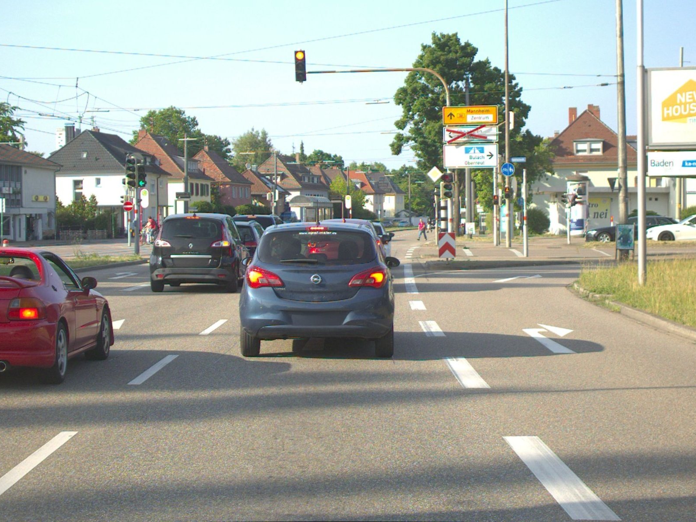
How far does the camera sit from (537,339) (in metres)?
19.3

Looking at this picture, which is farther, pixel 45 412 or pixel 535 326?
pixel 535 326

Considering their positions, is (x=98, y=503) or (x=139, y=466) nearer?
(x=98, y=503)

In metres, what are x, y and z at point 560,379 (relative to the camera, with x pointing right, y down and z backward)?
(2.07, 1.15, -14.50)

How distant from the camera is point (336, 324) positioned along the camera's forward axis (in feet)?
51.5

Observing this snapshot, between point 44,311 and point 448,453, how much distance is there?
429 cm

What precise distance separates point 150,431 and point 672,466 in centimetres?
368

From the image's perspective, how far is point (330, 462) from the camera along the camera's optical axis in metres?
9.42

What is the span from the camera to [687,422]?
11517 millimetres

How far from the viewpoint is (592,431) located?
1092 centimetres

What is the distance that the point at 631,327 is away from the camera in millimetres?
21815

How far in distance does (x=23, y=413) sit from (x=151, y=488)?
3517 millimetres

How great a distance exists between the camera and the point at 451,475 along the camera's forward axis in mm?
8880

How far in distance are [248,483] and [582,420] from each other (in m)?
3.70

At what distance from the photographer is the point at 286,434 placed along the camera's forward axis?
10575 mm

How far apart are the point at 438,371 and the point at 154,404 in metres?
3.96

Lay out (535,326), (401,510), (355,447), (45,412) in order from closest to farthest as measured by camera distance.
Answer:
1. (401,510)
2. (355,447)
3. (45,412)
4. (535,326)

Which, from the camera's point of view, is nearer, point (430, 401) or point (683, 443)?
point (683, 443)

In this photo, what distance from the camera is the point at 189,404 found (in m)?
12.3

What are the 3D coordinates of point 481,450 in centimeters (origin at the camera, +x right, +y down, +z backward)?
(89, 125, -997)

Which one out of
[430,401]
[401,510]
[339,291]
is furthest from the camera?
[339,291]

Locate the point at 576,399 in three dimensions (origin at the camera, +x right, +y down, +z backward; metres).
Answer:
(1.97, 1.19, -12.90)

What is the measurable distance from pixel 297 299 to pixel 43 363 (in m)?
3.78
